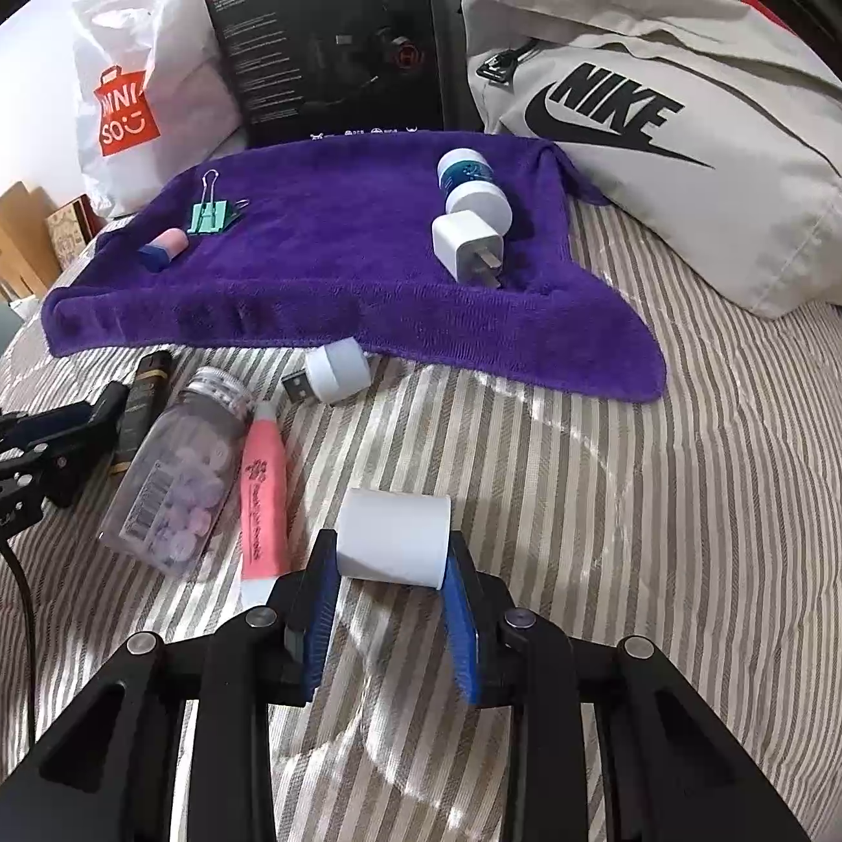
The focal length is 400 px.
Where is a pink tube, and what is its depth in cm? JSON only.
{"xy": [261, 480], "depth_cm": 14.0}
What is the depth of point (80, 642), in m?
0.123
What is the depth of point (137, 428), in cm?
16.6
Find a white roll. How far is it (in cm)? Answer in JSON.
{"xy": [388, 536], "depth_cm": 10.8}
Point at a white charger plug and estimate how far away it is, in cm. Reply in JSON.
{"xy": [471, 249], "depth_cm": 16.8}
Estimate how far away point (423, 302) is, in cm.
14.0
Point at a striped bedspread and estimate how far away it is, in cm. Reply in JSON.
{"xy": [726, 521], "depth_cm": 11.4}
